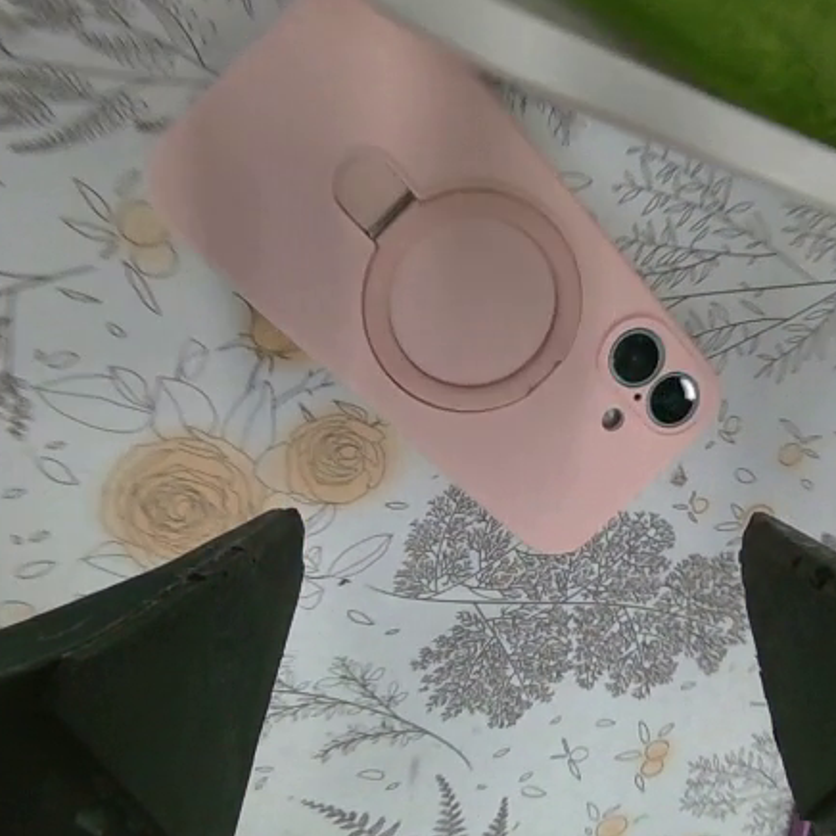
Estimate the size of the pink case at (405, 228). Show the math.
Physical size ~ 15.1 cm
Endpoints: (235, 63), (657, 473)
Size in pixels = sqrt((657 - 235)**2 + (473 - 63)**2) = 588 px
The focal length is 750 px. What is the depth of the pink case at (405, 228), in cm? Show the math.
Distance from the camera = focal length * physical size / size in pixels = 750 * 15.1 / 588 = 19.3 cm
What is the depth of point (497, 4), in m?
0.10
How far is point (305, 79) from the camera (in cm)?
17.2
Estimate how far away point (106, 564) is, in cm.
19.5
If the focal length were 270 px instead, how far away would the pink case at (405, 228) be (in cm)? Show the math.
Distance from the camera = focal length * physical size / size in pixels = 270 * 15.1 / 588 = 6.9 cm
